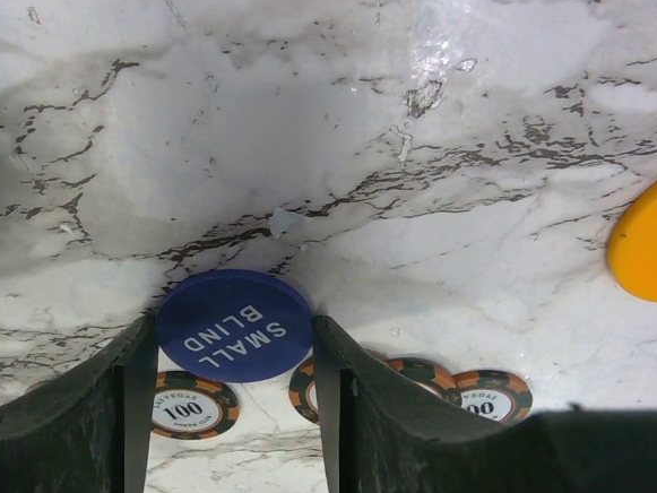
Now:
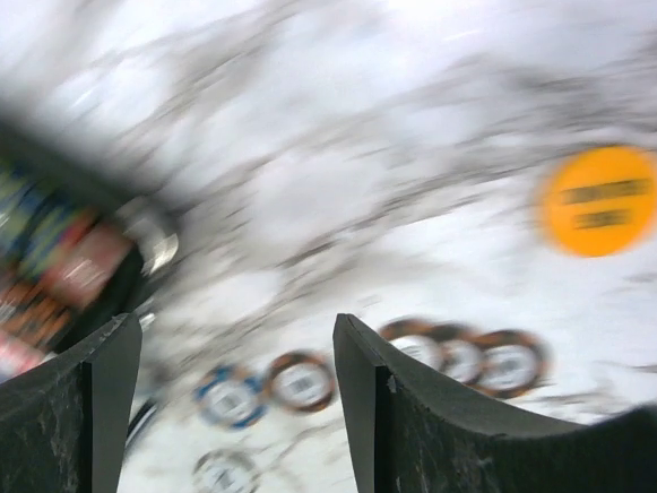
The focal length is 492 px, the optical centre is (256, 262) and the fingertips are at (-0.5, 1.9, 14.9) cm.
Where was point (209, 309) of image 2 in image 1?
[30, 306]
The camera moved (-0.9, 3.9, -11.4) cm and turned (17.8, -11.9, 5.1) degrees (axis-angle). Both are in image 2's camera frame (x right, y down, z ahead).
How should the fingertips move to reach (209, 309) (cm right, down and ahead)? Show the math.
Same point in image 1: (30, 306)
Lens distortion: small
Corrected for the turn = (30, 306) rotated by (-17.8, 11.9, -5.1) degrees = (143, 477)
Parallax in y = 477 - 309 = 168 px
Pixels from centre = 477 - 262 = 215 px
Depth = (focal length × move down - pixels from centre × move ahead) / parallax = (492 × 3.9 - 215 × (-11.4)) / 168 = (1918.8 - (-2451)) / 168 = 4369.8 / 168 = 26.0 cm
Right of the camera = (x - centre x) × depth / focal length = (209 - 256) × 26.0 / 492 = -2.5 cm
Down from the camera = (y - centre y) × depth / focal length = (309 - 262) × 26.0 / 492 = 2.5 cm
Offset = (right, down, depth) - fingertips = (-2.5, 2.5, 26.0) - (-0.5, 1.9, 14.9) = (-2.0, 0.6, 11.1) cm
Between the fingers? no
